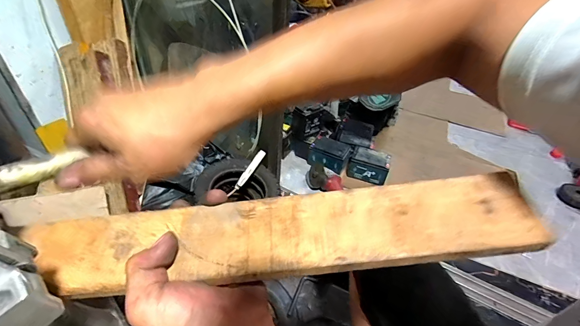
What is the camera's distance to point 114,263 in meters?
0.239

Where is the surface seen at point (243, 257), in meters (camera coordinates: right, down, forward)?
(-0.036, 0.075, 0.232)

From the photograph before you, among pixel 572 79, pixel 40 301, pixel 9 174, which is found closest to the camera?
pixel 40 301

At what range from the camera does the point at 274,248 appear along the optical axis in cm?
23.5

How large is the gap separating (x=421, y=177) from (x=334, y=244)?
116.4 cm

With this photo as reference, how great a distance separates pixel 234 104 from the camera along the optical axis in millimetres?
235

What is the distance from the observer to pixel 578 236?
1039mm

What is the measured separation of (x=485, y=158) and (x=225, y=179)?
4.099ft

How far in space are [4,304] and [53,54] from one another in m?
1.055

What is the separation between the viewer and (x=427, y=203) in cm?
24.8

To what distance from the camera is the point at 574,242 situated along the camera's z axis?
1.034 meters

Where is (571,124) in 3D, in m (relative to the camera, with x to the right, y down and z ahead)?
(0.193, -0.026, 0.202)

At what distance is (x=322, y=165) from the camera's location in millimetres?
1238

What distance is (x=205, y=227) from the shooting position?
25.3 cm

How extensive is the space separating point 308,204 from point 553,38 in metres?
0.207

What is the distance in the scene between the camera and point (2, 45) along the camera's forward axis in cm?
81.7

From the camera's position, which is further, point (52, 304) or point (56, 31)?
point (56, 31)

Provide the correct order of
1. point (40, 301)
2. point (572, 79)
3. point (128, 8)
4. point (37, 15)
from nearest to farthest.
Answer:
point (40, 301), point (572, 79), point (37, 15), point (128, 8)

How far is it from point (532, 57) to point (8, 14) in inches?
45.85

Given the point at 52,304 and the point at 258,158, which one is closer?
the point at 52,304

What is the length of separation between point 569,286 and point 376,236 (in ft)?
3.595

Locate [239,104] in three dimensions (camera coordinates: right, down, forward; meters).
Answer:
(-0.041, -0.047, 0.236)
